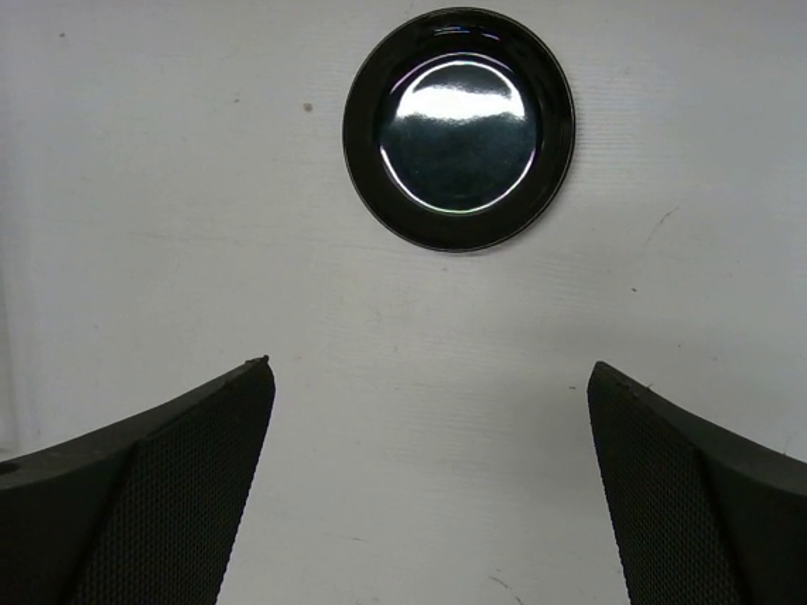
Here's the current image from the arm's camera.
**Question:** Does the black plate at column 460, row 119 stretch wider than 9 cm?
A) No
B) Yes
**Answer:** B

